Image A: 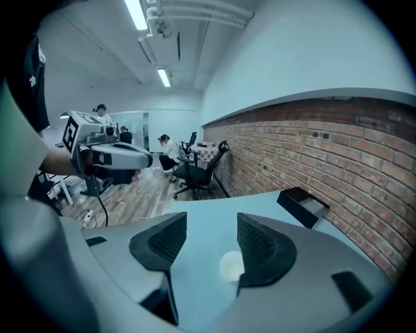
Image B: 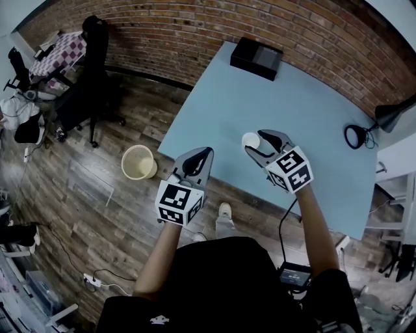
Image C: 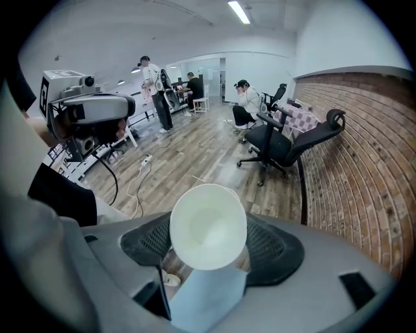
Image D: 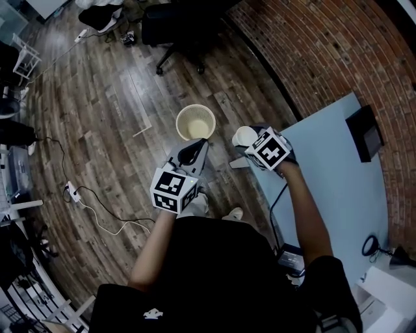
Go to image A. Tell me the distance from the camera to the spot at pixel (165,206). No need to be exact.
140 centimeters
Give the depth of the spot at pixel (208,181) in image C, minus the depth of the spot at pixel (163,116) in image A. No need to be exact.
-276 centimeters
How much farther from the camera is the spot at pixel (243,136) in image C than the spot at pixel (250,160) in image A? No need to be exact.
61 centimeters
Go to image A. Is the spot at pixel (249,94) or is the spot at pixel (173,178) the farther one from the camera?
the spot at pixel (173,178)
